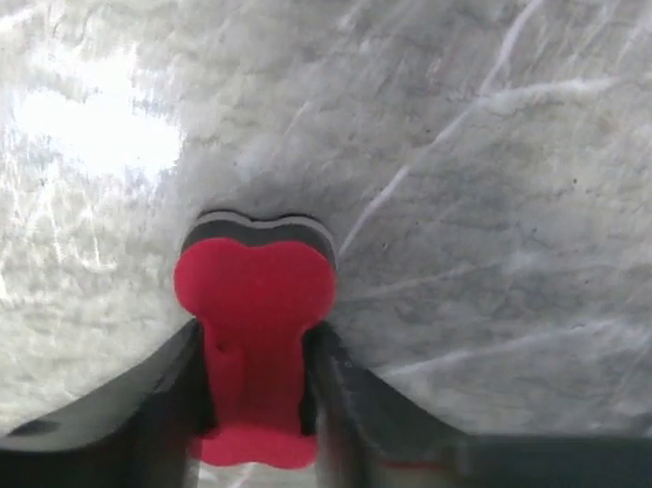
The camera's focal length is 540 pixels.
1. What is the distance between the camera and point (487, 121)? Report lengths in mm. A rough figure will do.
~130 millimetres
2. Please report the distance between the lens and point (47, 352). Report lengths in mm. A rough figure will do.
~154 millimetres
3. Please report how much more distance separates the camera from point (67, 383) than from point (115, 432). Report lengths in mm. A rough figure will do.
~90 millimetres
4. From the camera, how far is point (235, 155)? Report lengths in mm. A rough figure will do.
~129 millimetres
